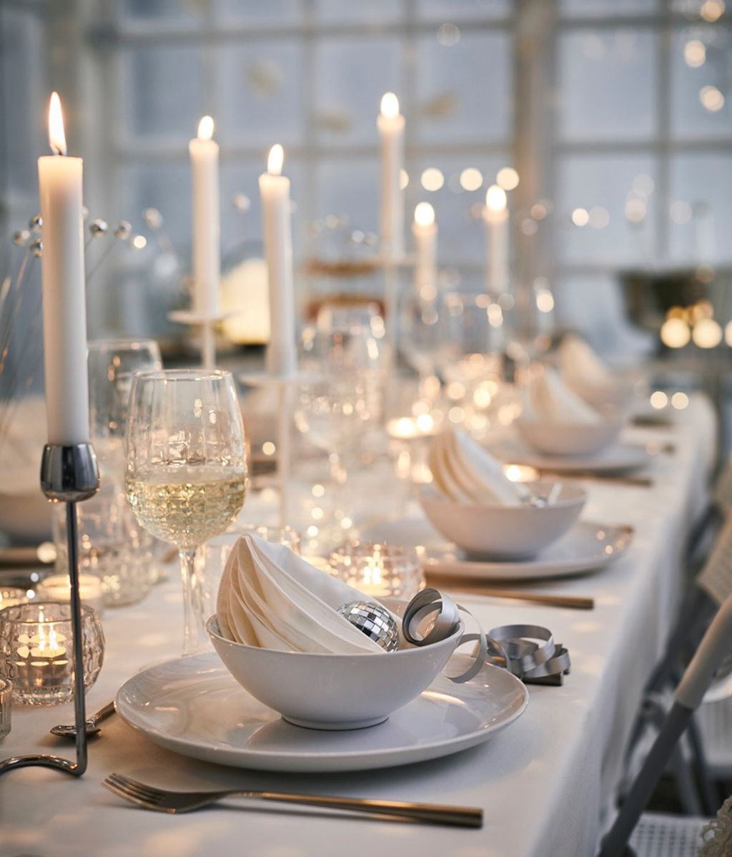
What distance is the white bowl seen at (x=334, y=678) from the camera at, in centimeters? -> 106.5
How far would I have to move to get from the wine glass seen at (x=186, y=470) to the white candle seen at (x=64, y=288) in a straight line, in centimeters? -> 19.9
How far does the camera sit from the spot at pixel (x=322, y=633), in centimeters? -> 110.8
